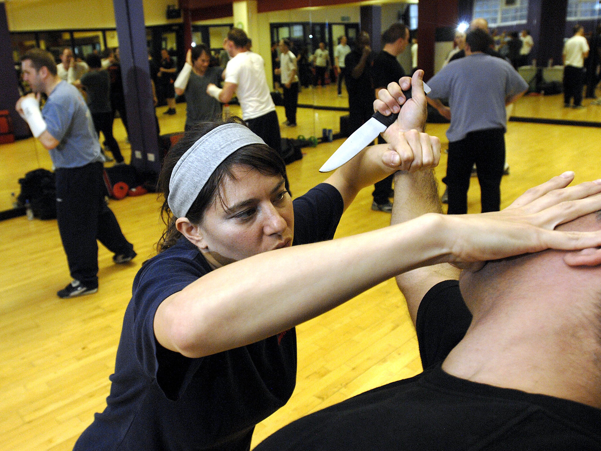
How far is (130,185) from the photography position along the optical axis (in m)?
6.21

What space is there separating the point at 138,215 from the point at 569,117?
314 inches

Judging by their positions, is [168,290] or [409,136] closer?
[168,290]

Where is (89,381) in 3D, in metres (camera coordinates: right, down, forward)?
(-1.12, 0.83, 2.61)

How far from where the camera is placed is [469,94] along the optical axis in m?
3.77

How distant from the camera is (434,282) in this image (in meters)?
1.23

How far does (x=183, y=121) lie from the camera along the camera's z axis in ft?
22.6

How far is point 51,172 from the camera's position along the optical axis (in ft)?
18.6

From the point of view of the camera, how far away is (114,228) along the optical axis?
154 inches

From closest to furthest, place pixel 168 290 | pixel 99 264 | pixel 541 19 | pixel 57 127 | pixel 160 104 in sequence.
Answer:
1. pixel 168 290
2. pixel 57 127
3. pixel 99 264
4. pixel 160 104
5. pixel 541 19

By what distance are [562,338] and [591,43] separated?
9.70m

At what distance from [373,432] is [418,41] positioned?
7.77 metres

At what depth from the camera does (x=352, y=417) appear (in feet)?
2.40

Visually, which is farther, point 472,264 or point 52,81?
point 52,81

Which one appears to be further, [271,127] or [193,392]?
[271,127]

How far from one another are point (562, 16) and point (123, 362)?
31.8 feet

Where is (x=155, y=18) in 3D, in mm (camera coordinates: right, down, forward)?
(-1919, -2736, 6488)

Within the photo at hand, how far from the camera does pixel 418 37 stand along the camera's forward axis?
7.50 metres

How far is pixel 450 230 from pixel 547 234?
19 centimetres

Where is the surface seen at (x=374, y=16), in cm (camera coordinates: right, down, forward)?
(115, -328, 769)

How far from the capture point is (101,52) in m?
6.12

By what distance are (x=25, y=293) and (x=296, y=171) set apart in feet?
12.9

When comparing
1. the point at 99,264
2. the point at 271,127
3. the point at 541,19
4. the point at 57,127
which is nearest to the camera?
the point at 57,127
